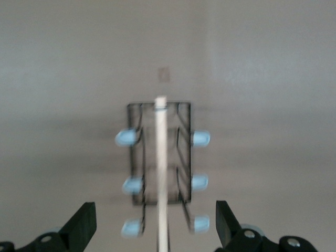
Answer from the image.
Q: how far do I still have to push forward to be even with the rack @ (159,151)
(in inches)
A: 4.3
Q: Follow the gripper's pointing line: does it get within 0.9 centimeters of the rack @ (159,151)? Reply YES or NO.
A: NO
